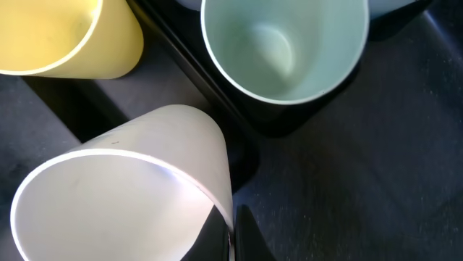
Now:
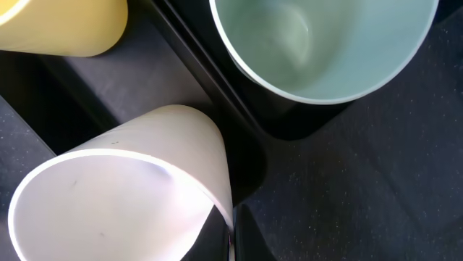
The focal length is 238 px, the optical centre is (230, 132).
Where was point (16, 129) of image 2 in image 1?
[56, 139]
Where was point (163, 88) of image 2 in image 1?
[173, 100]
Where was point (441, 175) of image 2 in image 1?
[421, 166]
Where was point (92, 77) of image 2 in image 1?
[116, 95]
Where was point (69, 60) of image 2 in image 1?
[97, 82]
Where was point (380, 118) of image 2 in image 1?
[360, 117]
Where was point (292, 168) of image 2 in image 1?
[286, 164]
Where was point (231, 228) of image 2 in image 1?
on the gripper
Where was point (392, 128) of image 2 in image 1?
[372, 125]
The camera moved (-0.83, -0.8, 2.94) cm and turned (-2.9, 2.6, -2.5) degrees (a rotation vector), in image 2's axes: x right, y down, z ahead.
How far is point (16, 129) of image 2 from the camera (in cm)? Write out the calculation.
Match in image 1: (56, 139)
Lens distortion: small
Without the rotation = (56, 139) rotated by (2.9, -2.6, 2.5) degrees = (39, 119)
Parallax in x = 39 - 16 = 23 px
Pixels from centre = 39 - 230 = -191 px
Depth = (focal length · move right - pixels from centre · move ahead) / parallax = (238 · (-0.83) - (-191) · 2.94) / 23 = (-197.54 - (-561.54)) / 23 = 364 / 23 = 15.8 cm
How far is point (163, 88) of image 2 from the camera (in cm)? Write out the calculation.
Match in image 1: (173, 100)
Lens distortion: small
Without the rotation = (173, 100) rotated by (2.9, -2.6, 2.5) degrees = (163, 84)
Parallax in y = 84 - 88 = -4 px, too small to triangulate
Depth by eye ≈ 15.5 cm
